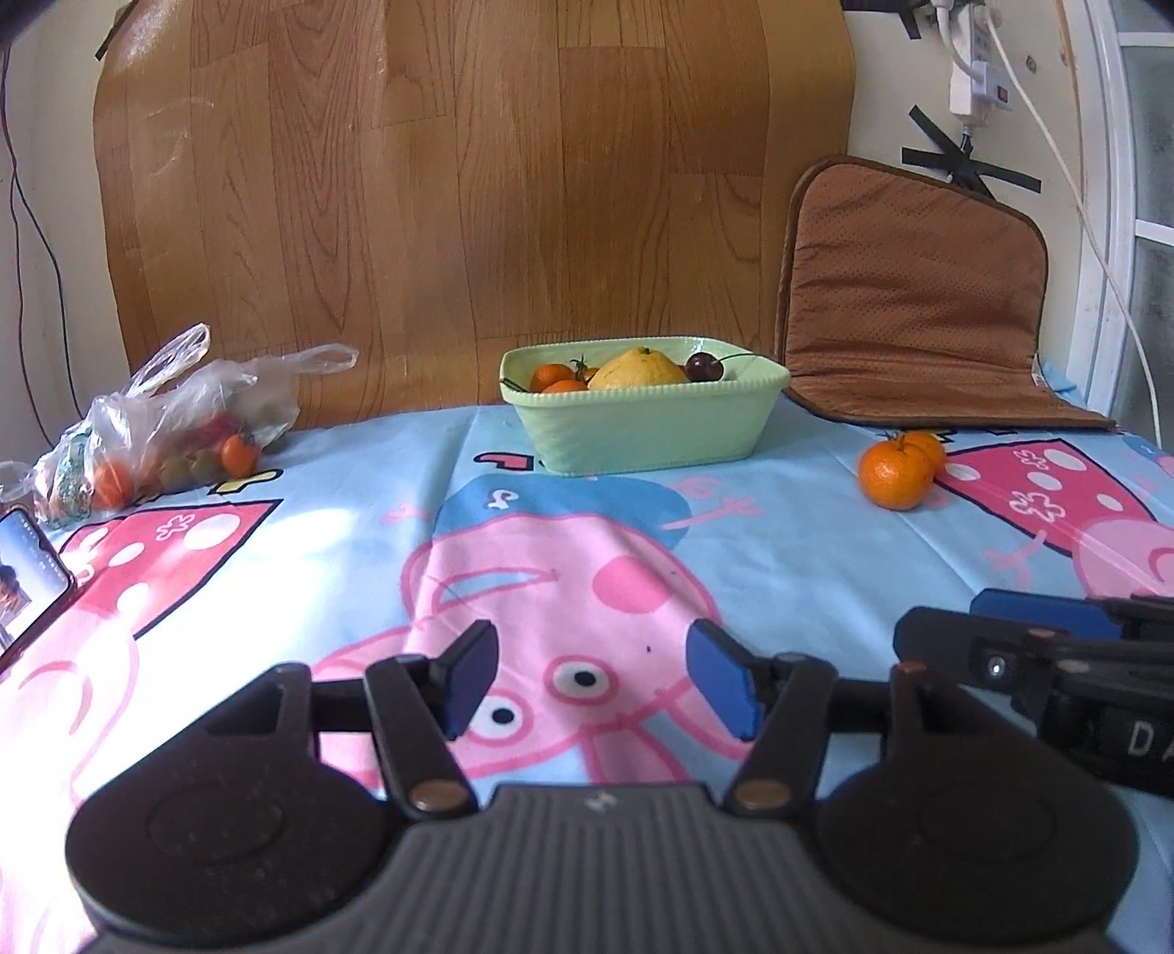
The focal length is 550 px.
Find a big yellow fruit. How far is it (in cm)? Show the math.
Position in the image: (638, 366)
Edges: (597, 371), (675, 364)
Size in the image = √((675 - 597)² + (371 - 364)²) = 78 px
Actual size ≈ 4.6 cm
Distance = focal length · actual size / size in the image = 550 · 4.6 / 78 = 32.4 cm
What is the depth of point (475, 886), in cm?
4.4
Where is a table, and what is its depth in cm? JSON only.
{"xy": [793, 557], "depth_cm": 22.3}
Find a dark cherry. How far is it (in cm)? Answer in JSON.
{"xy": [704, 366], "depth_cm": 35.7}
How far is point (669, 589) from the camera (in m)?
0.21
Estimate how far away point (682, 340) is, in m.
0.43
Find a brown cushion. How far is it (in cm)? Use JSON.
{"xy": [916, 301], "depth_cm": 45.4}
